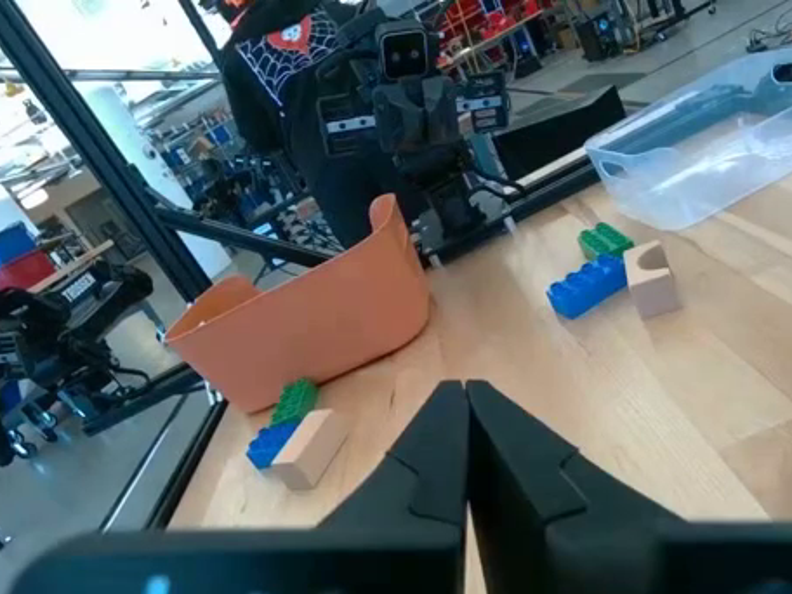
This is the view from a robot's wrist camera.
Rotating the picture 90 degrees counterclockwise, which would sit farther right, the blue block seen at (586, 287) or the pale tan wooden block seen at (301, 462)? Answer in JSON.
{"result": "the pale tan wooden block"}
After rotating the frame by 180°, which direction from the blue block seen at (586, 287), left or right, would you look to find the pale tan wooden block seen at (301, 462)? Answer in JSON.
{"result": "right"}
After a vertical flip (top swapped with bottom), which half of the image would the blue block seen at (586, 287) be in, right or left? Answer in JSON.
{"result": "right"}
